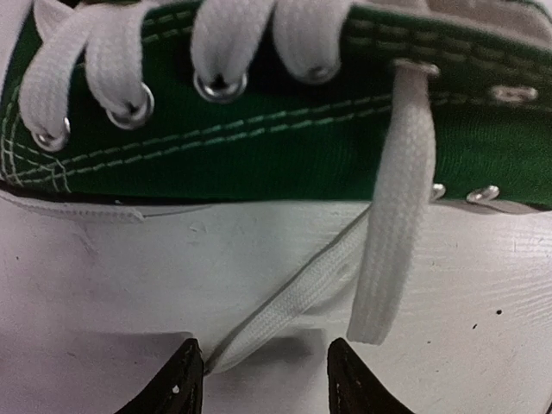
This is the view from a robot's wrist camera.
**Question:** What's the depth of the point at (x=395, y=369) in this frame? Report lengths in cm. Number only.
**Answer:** 10.3

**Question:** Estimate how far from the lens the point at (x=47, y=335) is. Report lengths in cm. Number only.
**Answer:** 8.8

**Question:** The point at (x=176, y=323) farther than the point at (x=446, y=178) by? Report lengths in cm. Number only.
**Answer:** 3.8

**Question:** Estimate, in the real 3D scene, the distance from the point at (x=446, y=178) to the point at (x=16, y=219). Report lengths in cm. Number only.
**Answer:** 14.0

